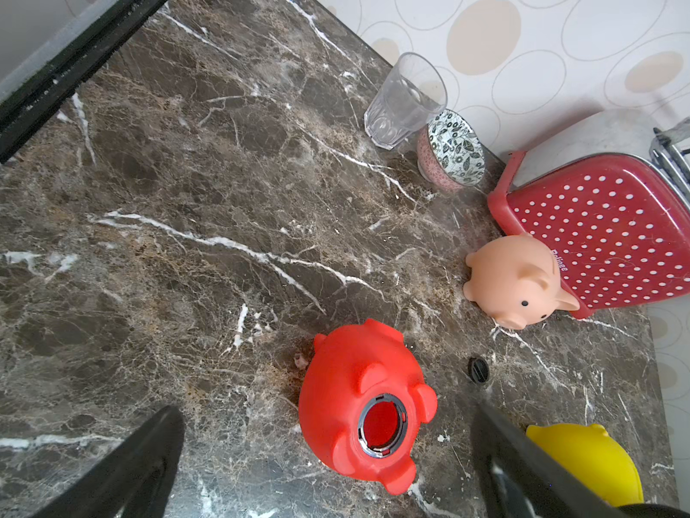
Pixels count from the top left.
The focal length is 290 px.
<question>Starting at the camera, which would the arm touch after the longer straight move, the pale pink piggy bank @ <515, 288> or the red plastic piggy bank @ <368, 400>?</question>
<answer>the pale pink piggy bank</answer>
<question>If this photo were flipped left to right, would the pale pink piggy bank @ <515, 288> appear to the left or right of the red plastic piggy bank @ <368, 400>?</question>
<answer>left</answer>
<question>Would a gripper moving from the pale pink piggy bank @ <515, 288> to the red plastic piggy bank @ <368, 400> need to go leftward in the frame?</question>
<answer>yes</answer>
